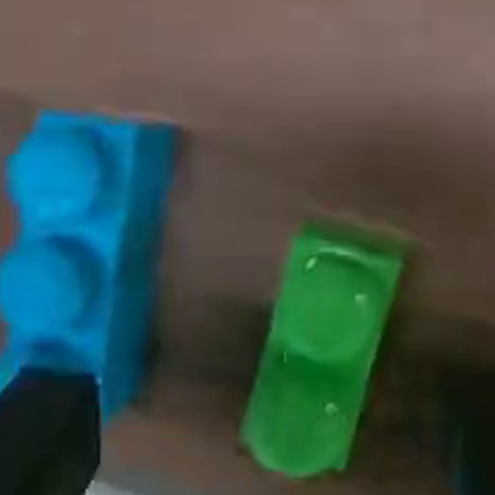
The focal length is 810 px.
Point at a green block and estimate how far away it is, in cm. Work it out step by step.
Pixel: (320, 351)
Opposite edges: (266, 336), (374, 366)
Apparent size = sqrt((374 - 266)^2 + (366 - 336)^2) = 112 px
Real size ≈ 3.0 cm
Distance = focal length * real size / apparent size = 810 * 3.0 / 112 = 21.7 cm
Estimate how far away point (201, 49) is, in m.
0.267
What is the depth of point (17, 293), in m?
0.221
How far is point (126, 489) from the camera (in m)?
0.264
